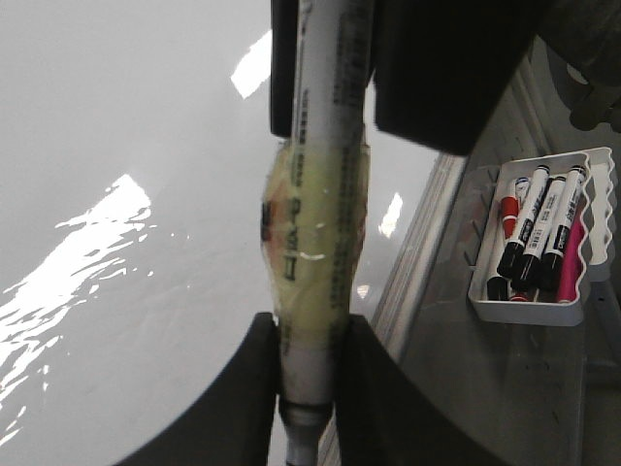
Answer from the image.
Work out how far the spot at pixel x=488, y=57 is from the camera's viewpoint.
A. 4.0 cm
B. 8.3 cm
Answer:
B
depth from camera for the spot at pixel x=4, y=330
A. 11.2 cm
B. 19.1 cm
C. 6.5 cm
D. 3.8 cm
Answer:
B
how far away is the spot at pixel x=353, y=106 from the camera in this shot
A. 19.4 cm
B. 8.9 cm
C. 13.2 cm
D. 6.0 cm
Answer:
B
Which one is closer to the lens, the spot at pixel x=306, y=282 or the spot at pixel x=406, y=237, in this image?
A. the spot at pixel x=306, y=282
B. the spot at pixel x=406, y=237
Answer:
A
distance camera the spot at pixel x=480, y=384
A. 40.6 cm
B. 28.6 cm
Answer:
A
